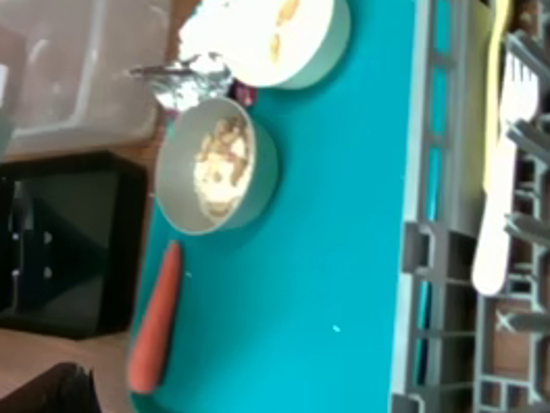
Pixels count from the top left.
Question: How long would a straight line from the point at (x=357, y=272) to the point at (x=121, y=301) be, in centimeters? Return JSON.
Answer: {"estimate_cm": 27.0}

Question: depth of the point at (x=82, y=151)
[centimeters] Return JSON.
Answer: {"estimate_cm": 77.5}

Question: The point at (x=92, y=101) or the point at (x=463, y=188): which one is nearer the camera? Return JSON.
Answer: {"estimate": "point at (x=463, y=188)"}

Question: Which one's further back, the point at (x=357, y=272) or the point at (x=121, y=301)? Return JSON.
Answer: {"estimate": "point at (x=121, y=301)"}

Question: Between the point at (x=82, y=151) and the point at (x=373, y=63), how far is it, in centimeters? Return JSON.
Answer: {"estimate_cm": 38.0}

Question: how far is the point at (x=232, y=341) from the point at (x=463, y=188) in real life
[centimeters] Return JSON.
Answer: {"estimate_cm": 26.4}

